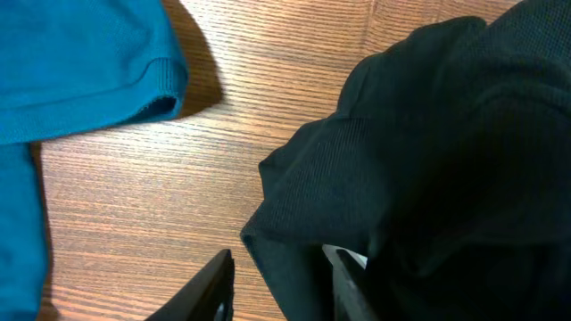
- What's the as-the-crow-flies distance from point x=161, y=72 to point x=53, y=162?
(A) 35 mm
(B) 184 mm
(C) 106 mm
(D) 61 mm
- C
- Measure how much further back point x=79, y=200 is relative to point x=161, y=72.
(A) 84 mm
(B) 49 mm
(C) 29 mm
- B
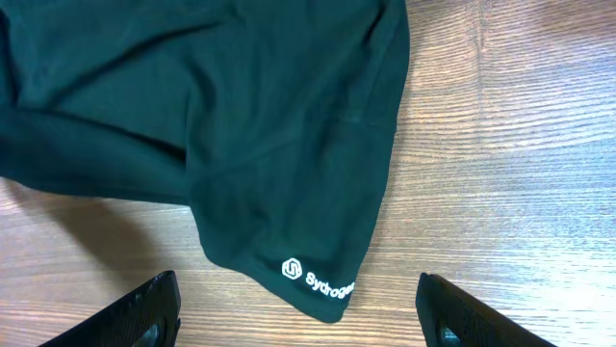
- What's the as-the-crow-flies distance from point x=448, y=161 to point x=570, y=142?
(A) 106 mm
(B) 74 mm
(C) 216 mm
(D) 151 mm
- B
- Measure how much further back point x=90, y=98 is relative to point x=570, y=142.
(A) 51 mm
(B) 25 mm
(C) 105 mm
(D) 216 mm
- C
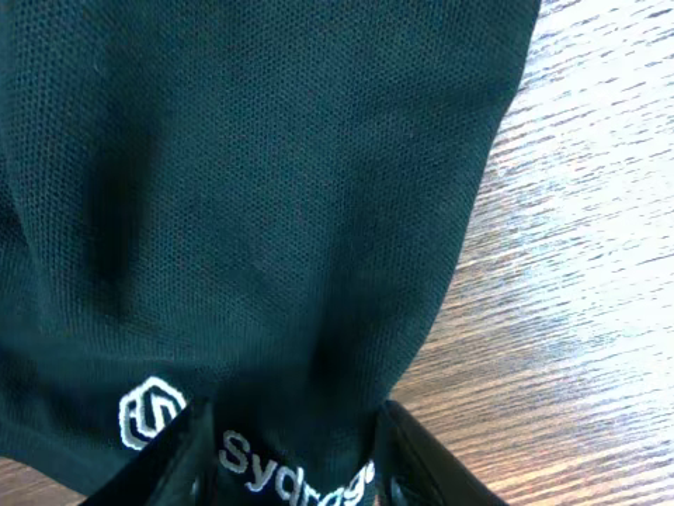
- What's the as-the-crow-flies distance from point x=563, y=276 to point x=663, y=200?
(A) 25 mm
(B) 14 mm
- A
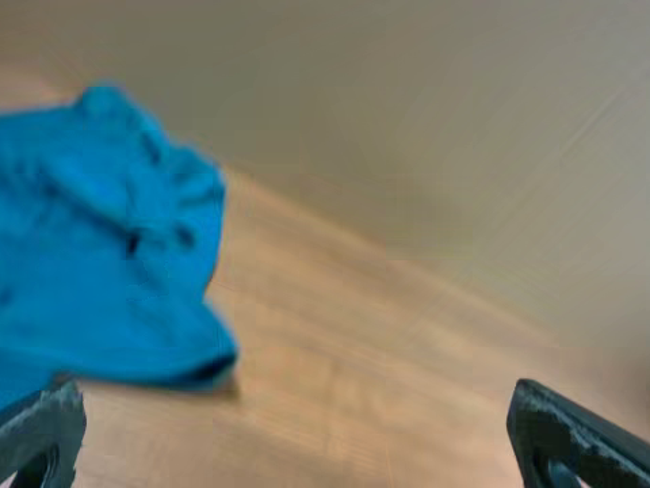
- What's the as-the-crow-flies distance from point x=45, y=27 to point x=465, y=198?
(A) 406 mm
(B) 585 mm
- B
